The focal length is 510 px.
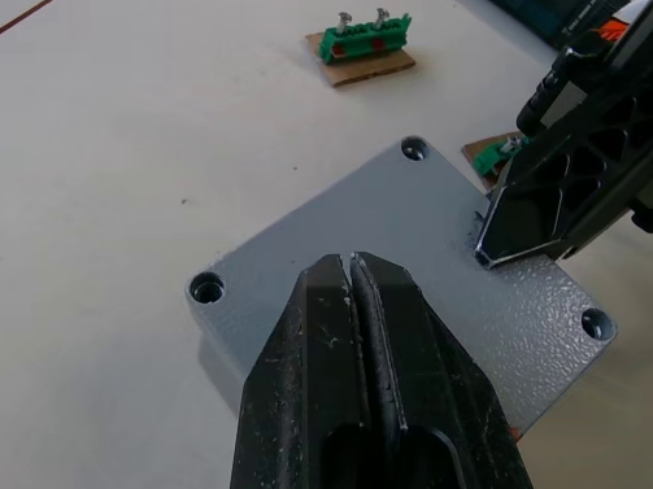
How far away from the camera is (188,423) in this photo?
0.490ft

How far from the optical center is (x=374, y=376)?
6.7 cm

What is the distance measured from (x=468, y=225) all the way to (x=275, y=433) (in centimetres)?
8.8

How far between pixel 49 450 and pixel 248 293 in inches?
2.96

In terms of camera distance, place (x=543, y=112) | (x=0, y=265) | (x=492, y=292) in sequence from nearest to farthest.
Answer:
(x=492, y=292)
(x=0, y=265)
(x=543, y=112)

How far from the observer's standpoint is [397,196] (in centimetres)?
13.2

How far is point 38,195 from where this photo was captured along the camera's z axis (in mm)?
166

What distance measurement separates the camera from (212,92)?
210mm

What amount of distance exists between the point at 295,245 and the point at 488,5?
0.812 feet

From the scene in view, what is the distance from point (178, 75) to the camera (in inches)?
8.20

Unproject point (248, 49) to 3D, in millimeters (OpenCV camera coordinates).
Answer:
(-35, -88, 227)

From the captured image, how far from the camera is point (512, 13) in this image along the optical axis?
295mm

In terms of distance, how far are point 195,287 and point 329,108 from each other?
135 mm

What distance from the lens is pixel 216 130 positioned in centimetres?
20.2

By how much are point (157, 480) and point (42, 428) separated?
0.04 metres

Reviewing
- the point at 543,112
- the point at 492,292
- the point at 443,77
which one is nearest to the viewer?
the point at 492,292

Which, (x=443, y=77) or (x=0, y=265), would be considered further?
(x=443, y=77)

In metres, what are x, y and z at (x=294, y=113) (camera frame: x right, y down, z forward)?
(-0.014, -0.057, 0.219)

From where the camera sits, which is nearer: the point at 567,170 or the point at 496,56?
the point at 567,170

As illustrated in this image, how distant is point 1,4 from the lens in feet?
0.64

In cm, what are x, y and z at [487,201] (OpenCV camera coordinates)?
(4.4, -1.2, 14.2)

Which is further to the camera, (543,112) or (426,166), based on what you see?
(543,112)

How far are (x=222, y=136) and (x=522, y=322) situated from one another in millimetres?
133
